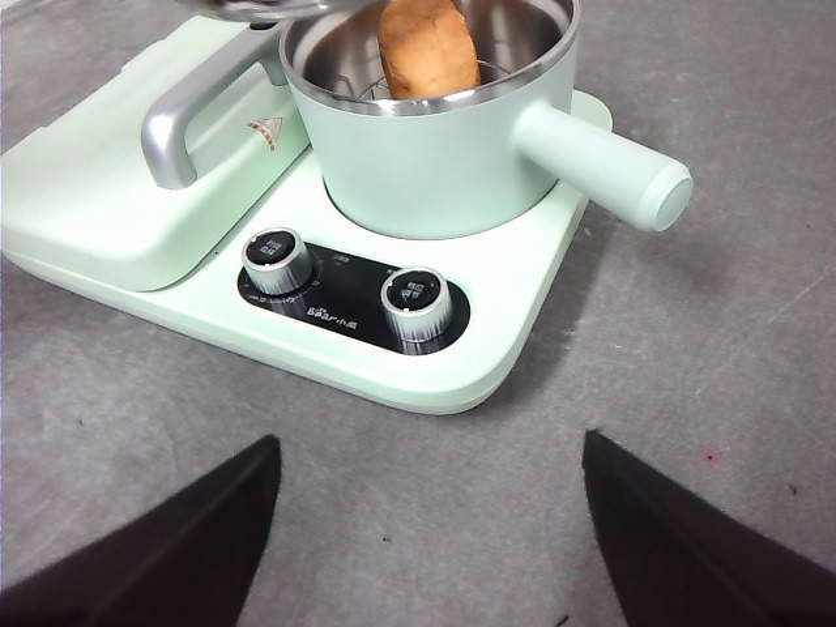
With y pointing up, when moving the mouse from the orange-brown potato at x=427, y=48 to the steamer at x=438, y=145, is the vertical offset negative or positive?
Answer: negative
Treating the image as a 2D array with row 0 at the bottom, is the orange-brown potato at x=427, y=48 in a higher-numbered row than the steamer at x=438, y=145?
Answer: yes
